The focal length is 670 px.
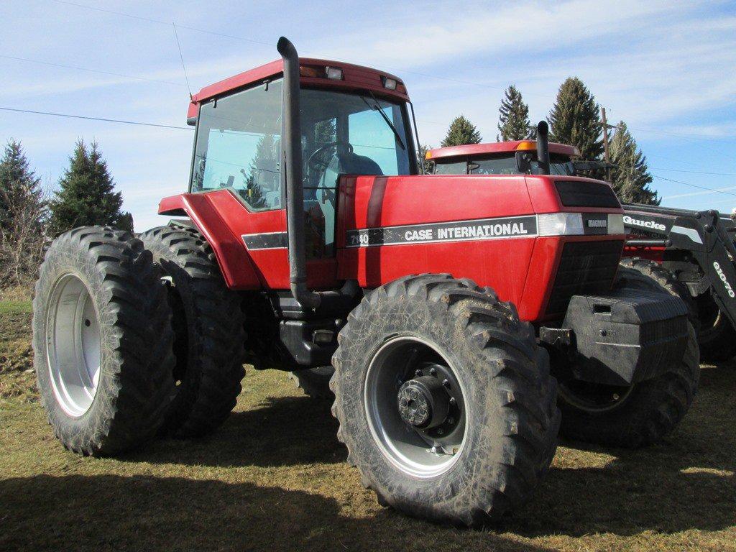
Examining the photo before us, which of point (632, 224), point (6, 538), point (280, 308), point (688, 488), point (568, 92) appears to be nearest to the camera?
point (6, 538)

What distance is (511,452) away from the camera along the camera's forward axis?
3.05 metres

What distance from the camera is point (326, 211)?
4.60 metres

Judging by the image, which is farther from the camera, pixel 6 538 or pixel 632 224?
pixel 632 224

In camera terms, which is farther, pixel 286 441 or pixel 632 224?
pixel 632 224

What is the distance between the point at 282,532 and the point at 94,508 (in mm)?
1139

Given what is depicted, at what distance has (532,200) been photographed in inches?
142

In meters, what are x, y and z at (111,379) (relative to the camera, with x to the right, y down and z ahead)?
(-1.68, 0.68, 4.36)

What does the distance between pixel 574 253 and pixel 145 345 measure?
276 centimetres

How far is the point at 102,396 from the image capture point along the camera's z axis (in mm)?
4453

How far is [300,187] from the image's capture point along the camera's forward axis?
417cm

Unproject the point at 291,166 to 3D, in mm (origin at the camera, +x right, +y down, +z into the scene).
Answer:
(-472, -677, 4109)

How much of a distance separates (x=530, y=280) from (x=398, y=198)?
98 cm

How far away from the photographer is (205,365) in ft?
15.3

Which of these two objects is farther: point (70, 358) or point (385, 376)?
point (70, 358)

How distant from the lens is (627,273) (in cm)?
447

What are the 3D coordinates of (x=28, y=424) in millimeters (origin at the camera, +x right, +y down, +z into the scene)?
(-2891, 1264, 5668)

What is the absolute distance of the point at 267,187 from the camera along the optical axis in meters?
4.77

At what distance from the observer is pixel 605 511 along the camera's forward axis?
352cm

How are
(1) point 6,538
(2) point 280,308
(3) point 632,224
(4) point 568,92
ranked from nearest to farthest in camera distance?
1. (1) point 6,538
2. (2) point 280,308
3. (3) point 632,224
4. (4) point 568,92

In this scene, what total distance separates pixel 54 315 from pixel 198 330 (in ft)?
4.43

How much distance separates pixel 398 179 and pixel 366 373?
4.19 feet

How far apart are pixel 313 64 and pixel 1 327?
5.93 meters
